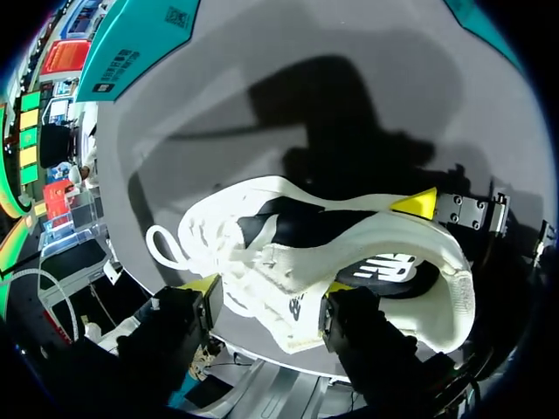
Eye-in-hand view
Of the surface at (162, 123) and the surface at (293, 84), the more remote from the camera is the surface at (162, 123).
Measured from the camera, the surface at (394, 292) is 12 cm away.
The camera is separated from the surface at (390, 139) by 13 cm.
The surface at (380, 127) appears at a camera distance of 13 cm.
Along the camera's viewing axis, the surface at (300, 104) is 16 cm out.
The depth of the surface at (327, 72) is 14 cm.
